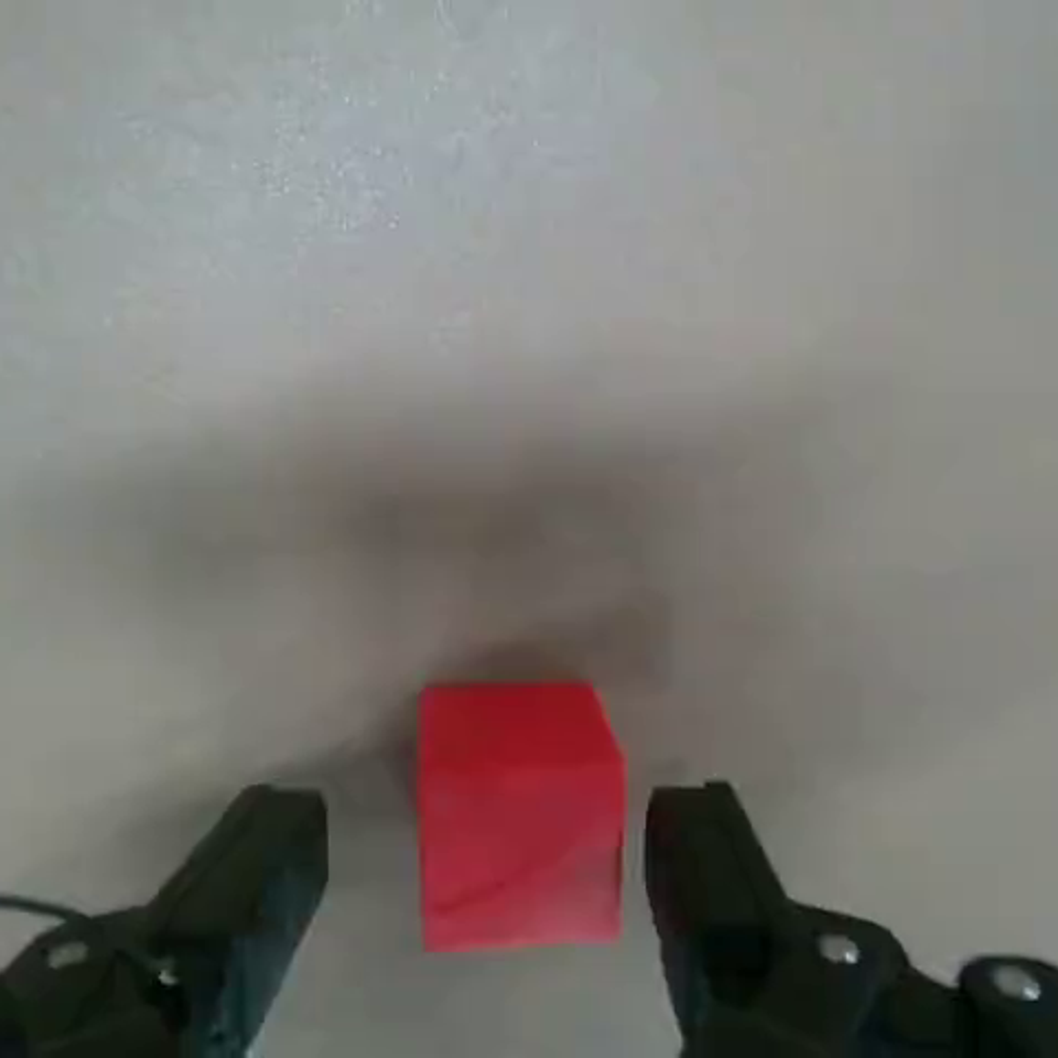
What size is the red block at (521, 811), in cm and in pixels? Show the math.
Physical span ≈ 4.6 cm
Edge pixels: (521, 684), (521, 944)
Apparent span = 944 - 684 = 260 px
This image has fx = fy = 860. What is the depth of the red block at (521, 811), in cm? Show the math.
Depth = focal length · physical span / apparent span = 860 · 4.6 / 260 = 15.2 cm
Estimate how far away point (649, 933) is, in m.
0.190
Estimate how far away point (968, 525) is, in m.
0.175
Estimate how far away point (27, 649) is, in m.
0.158
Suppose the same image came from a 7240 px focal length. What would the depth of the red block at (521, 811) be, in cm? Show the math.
Depth = focal length · physical span / apparent span = 7240 · 4.6 / 260 = 128.1 cm
